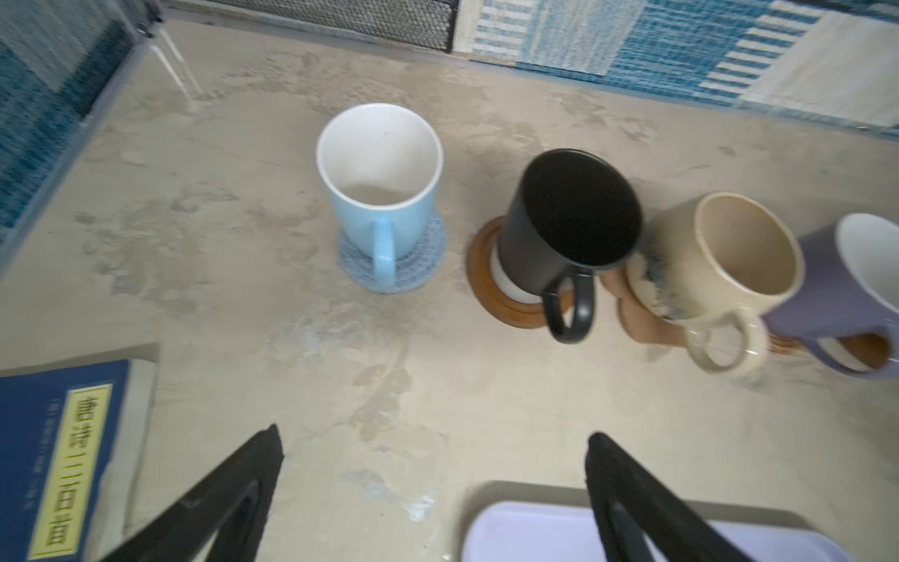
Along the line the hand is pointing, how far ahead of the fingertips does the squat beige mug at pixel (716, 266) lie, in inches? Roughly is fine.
5 in
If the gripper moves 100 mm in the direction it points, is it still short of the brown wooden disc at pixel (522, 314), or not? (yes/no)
Yes
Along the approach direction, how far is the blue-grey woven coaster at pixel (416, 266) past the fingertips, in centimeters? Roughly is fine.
21 cm
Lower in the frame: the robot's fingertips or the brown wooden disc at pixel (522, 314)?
The robot's fingertips
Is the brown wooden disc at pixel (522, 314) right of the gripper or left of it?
Right
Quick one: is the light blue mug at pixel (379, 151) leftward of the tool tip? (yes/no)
Yes
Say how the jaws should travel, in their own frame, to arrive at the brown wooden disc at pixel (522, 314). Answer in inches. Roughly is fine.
Right by 3 in, down by 3 in, forward by 7 in
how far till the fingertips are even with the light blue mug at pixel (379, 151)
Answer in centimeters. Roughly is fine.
20 cm
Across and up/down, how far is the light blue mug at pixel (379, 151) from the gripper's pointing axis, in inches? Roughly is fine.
Left by 2 in, up by 2 in
